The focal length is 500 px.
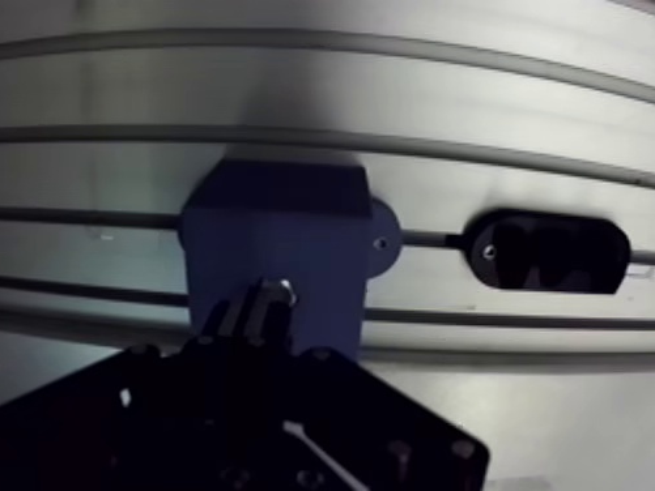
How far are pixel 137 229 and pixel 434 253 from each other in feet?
0.547

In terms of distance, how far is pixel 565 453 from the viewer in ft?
1.074

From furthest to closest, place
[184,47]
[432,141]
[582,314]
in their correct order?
[582,314] → [432,141] → [184,47]

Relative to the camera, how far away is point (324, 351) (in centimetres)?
13.0

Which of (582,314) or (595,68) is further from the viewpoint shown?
(582,314)

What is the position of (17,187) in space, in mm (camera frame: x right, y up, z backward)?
(-187, 36, -259)

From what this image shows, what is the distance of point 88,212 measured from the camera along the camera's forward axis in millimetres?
272

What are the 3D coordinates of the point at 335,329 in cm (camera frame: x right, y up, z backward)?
(0.3, -3.6, -21.0)

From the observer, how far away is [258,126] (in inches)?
9.64

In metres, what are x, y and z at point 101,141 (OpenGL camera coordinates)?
(-0.123, 0.057, -0.248)

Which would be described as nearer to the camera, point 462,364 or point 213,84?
point 213,84

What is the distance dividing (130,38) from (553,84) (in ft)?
0.720

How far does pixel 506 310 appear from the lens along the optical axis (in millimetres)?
285

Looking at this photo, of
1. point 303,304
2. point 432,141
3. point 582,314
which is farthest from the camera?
point 582,314

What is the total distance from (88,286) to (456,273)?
0.745 ft

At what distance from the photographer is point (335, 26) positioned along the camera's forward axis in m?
0.223

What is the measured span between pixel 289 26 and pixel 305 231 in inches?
4.11

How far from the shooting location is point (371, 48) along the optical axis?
0.764ft

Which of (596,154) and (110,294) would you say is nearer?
(596,154)

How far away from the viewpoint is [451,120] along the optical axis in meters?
0.241

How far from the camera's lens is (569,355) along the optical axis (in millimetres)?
300

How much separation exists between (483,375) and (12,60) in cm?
33.8

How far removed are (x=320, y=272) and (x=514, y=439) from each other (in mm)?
220
